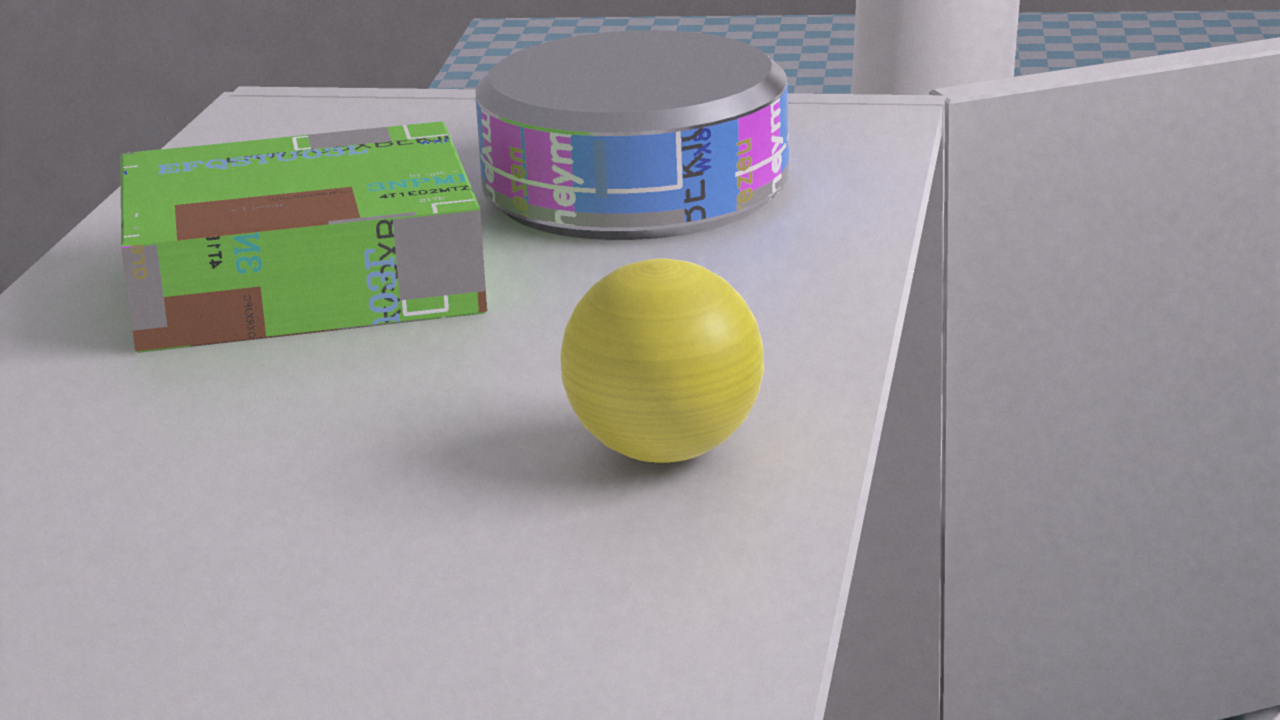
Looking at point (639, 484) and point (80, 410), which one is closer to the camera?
point (639, 484)

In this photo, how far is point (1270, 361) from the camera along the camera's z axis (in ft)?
2.666

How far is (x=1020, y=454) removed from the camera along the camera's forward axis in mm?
792

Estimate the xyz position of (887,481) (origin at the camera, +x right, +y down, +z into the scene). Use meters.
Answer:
(0.080, 0.039, 0.785)

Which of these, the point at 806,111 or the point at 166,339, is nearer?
the point at 166,339

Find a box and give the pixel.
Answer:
(298, 236)

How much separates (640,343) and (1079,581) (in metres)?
0.372

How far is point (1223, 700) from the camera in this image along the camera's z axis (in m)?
0.861

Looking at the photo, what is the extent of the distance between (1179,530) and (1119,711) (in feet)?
0.230

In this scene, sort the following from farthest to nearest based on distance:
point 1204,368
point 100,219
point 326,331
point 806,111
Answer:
point 1204,368
point 806,111
point 100,219
point 326,331

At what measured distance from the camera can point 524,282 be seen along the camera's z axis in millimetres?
612

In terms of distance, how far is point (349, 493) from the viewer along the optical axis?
0.506 metres

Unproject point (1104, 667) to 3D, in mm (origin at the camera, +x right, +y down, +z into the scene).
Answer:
(161, 106, 837)

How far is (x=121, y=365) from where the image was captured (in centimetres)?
57.4

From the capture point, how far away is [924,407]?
2.532 feet

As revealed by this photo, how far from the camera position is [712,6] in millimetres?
3118

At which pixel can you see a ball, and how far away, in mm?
(662, 360), 488 mm

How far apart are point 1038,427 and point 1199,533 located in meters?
0.082

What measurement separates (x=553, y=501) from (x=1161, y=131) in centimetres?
33.8
